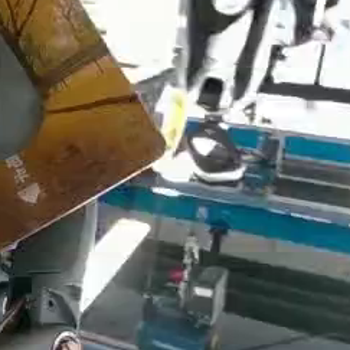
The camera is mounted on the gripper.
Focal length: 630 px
Q1. Estimate depth: the spot at pixel 226,84. Round it. Write numbers in words.
A1. two hundred centimetres

Q2. how far the spot at pixel 197,342 from the spot at pixel 232,75
Round it. Write numbers in words.
A2. one hundred three centimetres

Q3. The spot at pixel 283,318 is how far from the camera? Round it. Write numbers in words.
A3. three hundred seventy-eight centimetres

Q4. Quick one: depth of the spot at pixel 157,49? Round it. Write numbers in words.
A4. seven hundred sixty-nine centimetres

Q5. How far away from the viewer does the spot at pixel 183,290 sit? Round it. Write numbers in words.
A5. two hundred forty-five centimetres

Q6. Please tell me the depth of the spot at pixel 232,75 as seen from the camera. Round it. Write numbers in words.
A6. one hundred ninety-nine centimetres

Q7. How far away does the spot at pixel 188,310 sit from the point where this was shot? Round it. Write numbers in words.
A7. two hundred forty-four centimetres

Q8. depth of the spot at pixel 197,342
Round it. Write numbers in words.
A8. two hundred forty-two centimetres

